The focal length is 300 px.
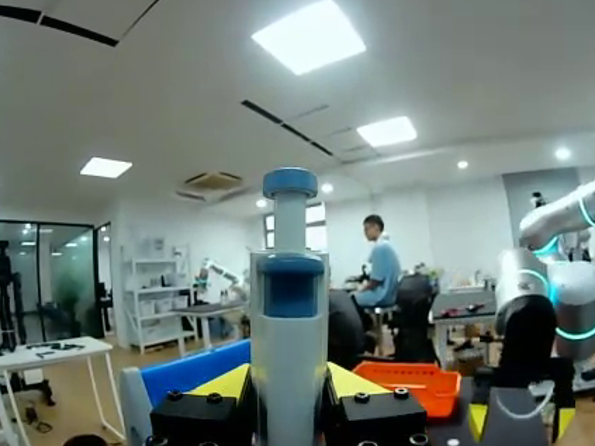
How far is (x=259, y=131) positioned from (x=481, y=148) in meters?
2.950

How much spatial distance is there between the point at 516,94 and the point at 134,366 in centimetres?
547.1

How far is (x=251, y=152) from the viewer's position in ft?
11.980

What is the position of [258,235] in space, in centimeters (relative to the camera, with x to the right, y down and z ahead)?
(-85.7, 27.4, 649.7)

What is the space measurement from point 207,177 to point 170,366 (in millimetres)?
4263

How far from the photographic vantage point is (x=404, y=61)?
2049mm

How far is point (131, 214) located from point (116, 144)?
2.008 m

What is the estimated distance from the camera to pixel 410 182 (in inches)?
201.05

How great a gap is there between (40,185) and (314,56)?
13.548 feet

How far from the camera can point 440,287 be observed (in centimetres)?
487.7

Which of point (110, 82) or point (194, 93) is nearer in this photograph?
point (110, 82)

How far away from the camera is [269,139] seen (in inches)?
132.63

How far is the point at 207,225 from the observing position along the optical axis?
5.798m

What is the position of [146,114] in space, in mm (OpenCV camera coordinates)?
(-1376, -1046, 2406)

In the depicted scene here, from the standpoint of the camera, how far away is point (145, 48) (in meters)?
1.599

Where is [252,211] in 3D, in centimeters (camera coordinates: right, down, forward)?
(-94.0, -24.1, 624.4)

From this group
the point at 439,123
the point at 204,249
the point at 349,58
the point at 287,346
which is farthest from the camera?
the point at 204,249

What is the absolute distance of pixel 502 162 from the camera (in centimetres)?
398.4

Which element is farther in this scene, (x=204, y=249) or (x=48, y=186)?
(x=204, y=249)

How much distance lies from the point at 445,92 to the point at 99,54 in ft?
9.576

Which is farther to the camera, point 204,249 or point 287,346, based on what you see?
point 204,249

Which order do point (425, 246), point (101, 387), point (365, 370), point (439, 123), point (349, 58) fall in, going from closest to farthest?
point (365, 370) < point (349, 58) < point (101, 387) < point (439, 123) < point (425, 246)

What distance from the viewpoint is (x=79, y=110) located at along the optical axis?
2.003 metres
